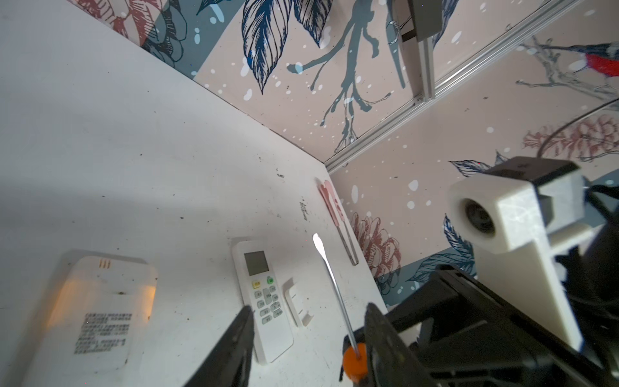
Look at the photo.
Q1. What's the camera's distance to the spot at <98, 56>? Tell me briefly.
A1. Its depth is about 10.2 inches.

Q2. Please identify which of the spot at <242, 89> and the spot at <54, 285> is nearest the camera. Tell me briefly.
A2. The spot at <54, 285> is closer.

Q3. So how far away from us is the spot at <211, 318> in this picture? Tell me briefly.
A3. Looks like 8.7 inches.

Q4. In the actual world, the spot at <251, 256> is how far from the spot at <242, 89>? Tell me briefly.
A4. Around 14.6 inches.

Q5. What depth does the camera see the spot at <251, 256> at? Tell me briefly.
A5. Estimated at 11.1 inches.

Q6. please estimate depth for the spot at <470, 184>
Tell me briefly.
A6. 4.6 inches, roughly.

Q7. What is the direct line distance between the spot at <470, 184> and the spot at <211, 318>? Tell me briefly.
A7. About 9.7 inches.

